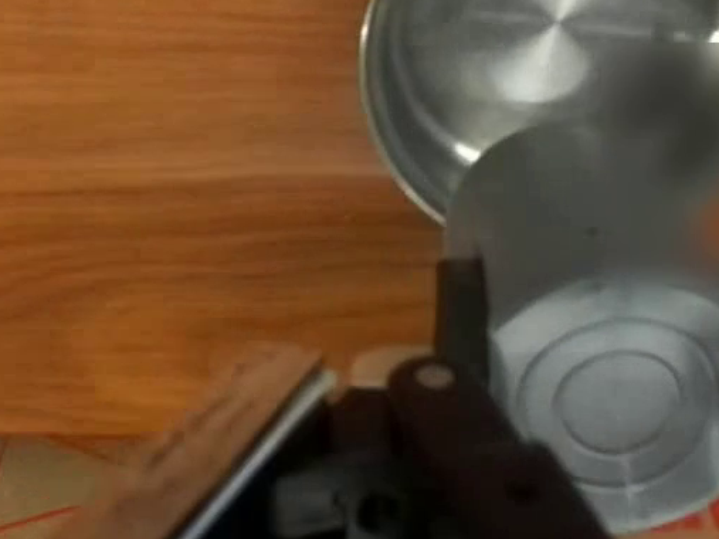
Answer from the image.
* **camera depth of the surface at <584, 379>:** 5.8 inches.
* **nearest to cam (the surface at <637, 297>|the surface at <231, 214>):** The surface at <637, 297>.
* **depth to the surface at <125, 10>:** 10.9 inches.
* **the surface at <231, 214> / the surface at <309, 101> distance:** 1.7 inches.
* **the surface at <440, 457> observed depth:** 4.1 inches.
* **the surface at <484, 278>-the surface at <309, 101> closer to camera:** The surface at <484, 278>.
